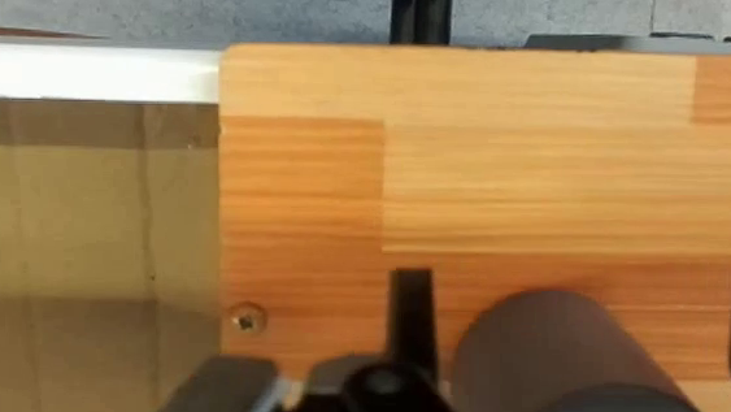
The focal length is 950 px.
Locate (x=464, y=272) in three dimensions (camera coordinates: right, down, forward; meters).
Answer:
(0.023, 0.015, 0.219)

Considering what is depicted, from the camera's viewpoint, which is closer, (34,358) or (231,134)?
(231,134)

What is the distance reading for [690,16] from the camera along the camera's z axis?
773mm

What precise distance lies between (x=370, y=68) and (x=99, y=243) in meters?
0.138

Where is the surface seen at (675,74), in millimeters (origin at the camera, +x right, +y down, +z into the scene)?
(70, -30, 211)

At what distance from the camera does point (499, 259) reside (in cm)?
21.8

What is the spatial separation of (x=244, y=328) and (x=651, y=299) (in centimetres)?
9.5

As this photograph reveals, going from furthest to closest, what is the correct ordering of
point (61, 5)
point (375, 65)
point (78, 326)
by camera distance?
point (61, 5)
point (78, 326)
point (375, 65)

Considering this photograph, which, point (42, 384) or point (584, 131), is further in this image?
point (42, 384)

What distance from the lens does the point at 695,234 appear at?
21.8cm

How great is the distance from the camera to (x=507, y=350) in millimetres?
193

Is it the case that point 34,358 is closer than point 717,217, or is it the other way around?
point 717,217

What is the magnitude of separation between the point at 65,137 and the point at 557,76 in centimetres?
16.0

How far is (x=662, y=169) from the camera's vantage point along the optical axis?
215mm

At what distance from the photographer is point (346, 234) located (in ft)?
0.713

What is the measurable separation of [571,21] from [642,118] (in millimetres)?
587

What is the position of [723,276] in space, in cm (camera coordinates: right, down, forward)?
(8.5, 1.7, 21.9)

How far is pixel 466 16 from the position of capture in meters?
0.775

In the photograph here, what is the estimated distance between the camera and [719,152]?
21.4 centimetres

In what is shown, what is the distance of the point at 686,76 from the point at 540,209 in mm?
45

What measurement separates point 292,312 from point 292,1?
1.922 feet

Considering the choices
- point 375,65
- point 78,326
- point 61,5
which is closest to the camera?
point 375,65

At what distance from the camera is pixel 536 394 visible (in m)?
0.166
